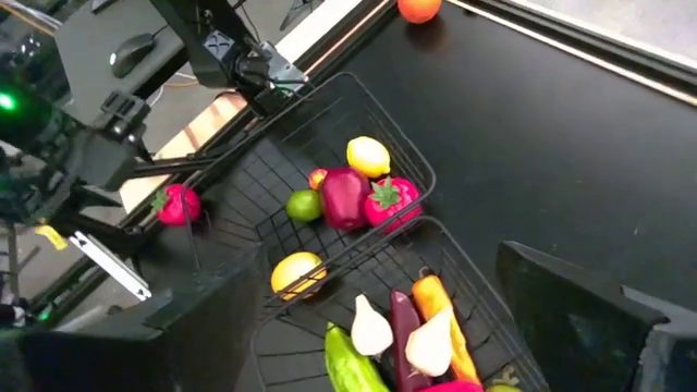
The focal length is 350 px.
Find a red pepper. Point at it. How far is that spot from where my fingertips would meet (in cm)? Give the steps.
Where the fingertips would meet: at (388, 257), depth ≈ 10.9 cm
Red pepper: at (168, 205), depth ≈ 58.9 cm
Ahead = object depth - fingertip depth = 58.9 - 10.9 = 48.0 cm
Right of the fingertips ≈ -32.2 cm
Down from the fingertips ≈ -0.5 cm
Total distance = sqrt(ahead^2 + right^2 + down^2) = sqrt(48.0^2 + (-32.2)^2 + (-0.5)^2) = 57.8 cm
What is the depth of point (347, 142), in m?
0.580
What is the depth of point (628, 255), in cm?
36.8
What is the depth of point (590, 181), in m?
0.413
